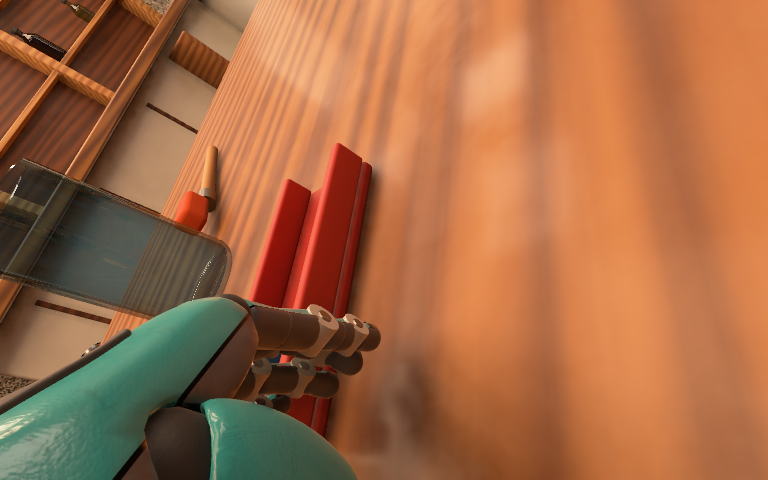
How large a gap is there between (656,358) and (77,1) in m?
3.811

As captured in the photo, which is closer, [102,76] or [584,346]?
[584,346]

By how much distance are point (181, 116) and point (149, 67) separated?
0.981 feet

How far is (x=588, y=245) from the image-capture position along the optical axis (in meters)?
0.111

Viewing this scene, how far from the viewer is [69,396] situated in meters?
0.046

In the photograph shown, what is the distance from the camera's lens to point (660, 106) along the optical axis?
11.2 centimetres

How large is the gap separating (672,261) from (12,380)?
3.392 metres

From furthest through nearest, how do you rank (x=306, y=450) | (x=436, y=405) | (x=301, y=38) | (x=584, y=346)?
(x=301, y=38)
(x=436, y=405)
(x=584, y=346)
(x=306, y=450)

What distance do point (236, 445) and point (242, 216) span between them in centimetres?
34.3

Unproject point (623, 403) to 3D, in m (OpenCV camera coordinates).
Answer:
(0.053, 0.036, 0.090)

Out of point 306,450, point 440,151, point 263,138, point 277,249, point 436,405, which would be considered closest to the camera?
point 306,450

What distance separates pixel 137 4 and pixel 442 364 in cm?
377.0

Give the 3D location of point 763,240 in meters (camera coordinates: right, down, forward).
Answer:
(0.078, 0.000, 0.083)

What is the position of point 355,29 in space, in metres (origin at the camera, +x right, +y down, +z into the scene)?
(-0.025, -0.183, 0.351)

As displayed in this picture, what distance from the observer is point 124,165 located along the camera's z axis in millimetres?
2147

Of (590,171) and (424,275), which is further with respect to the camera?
(424,275)

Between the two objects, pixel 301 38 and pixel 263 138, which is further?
pixel 301 38

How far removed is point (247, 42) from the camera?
3.004 feet

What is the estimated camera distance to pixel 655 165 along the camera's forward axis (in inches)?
4.19

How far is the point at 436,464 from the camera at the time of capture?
0.387ft

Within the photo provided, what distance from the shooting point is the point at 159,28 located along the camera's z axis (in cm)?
234.4

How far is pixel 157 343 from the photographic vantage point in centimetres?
6.1

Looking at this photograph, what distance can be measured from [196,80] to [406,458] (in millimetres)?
2934
